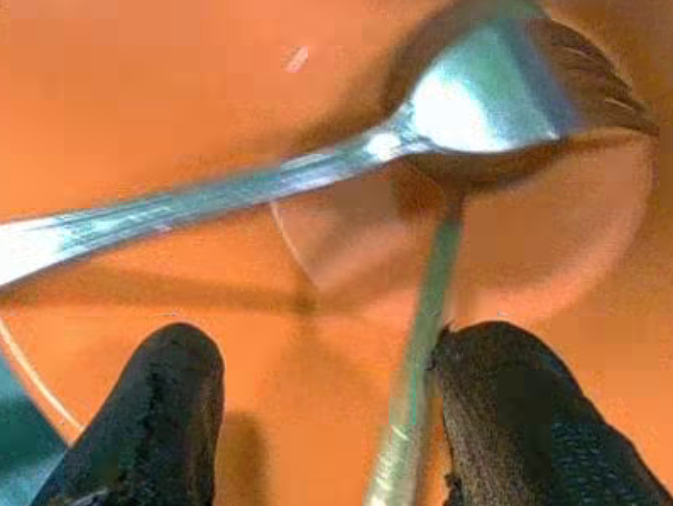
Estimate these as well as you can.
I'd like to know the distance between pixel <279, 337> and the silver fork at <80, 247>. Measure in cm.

4.3 cm or so.

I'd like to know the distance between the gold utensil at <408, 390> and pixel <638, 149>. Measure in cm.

7.9 cm or so.

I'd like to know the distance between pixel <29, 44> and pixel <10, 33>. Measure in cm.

0.4 cm or so.

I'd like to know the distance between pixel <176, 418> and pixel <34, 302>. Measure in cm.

6.0 cm or so.

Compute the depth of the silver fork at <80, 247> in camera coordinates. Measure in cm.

About 12.1 cm from the camera.

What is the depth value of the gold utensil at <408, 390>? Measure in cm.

About 11.1 cm.

